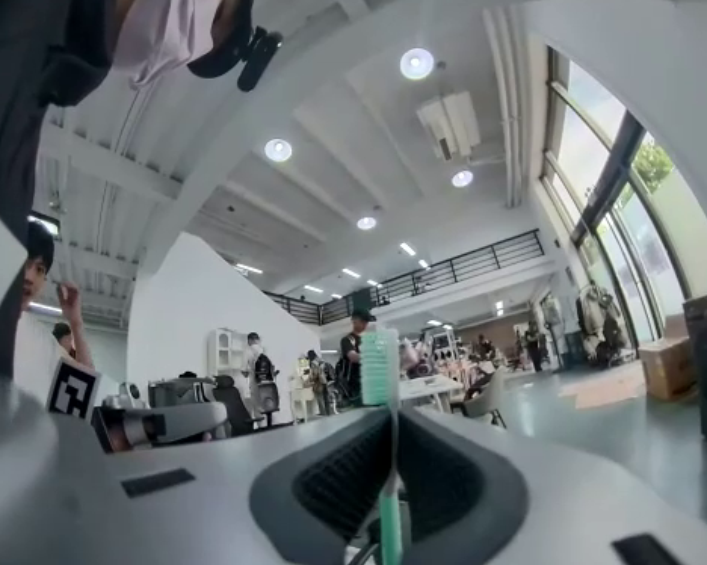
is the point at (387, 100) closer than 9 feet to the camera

No

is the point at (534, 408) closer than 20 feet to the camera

Yes

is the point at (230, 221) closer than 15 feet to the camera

No

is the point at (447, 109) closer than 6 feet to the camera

No

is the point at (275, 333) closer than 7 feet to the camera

No

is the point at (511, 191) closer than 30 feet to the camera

Yes

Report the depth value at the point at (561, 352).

I'd say 12.1 feet.

